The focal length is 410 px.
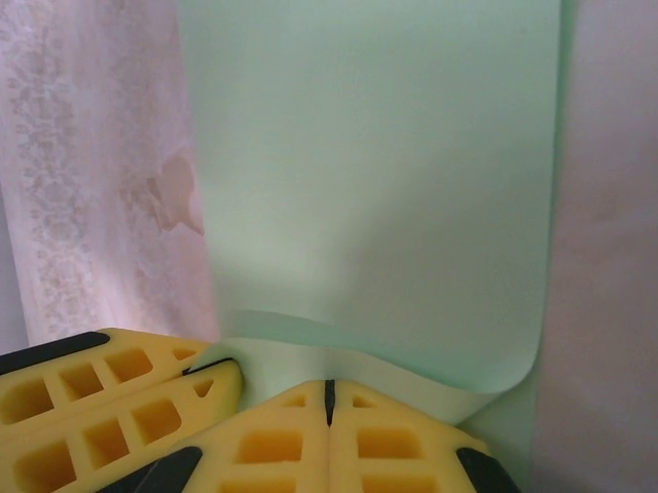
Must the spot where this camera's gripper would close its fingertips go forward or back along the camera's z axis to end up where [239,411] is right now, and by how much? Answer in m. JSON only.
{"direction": "forward", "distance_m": 0.028}

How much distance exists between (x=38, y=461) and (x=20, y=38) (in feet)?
1.065

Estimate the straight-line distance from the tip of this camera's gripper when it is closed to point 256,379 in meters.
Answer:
0.032

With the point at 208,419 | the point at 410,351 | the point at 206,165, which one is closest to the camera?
the point at 410,351

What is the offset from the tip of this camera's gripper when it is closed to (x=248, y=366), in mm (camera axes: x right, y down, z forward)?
(-24, -2, 24)

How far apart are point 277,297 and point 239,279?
19mm

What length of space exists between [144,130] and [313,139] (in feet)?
0.316

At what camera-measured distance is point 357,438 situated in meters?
0.069

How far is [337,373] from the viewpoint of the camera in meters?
0.094

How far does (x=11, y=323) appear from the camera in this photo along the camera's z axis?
0.576 metres

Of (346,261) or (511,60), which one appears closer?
(511,60)

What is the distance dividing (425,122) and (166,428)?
0.098 meters

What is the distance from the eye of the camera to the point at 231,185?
116 millimetres

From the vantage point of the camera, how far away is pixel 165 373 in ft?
0.360

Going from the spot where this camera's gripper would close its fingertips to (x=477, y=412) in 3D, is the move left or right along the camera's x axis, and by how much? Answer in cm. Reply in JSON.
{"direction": "right", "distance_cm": 2.5}

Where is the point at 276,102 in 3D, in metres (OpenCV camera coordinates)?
(-0.013, -0.036, 0.096)

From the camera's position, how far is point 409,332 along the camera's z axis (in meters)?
0.078

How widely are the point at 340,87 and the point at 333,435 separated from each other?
0.065 meters

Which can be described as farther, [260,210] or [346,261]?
[260,210]

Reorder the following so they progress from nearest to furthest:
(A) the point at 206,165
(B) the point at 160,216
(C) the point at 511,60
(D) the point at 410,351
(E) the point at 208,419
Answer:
(C) the point at 511,60, (D) the point at 410,351, (E) the point at 208,419, (A) the point at 206,165, (B) the point at 160,216

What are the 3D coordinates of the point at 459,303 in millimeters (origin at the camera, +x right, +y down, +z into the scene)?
(22, 9, 70)

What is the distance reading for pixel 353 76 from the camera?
0.257 feet

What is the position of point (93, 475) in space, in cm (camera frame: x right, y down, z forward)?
(-4.9, 4.7, 8.3)

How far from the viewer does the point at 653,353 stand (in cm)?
5.1

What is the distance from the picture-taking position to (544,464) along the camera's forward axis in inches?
2.48

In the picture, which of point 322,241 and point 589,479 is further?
point 322,241

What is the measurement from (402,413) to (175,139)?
4.47 inches
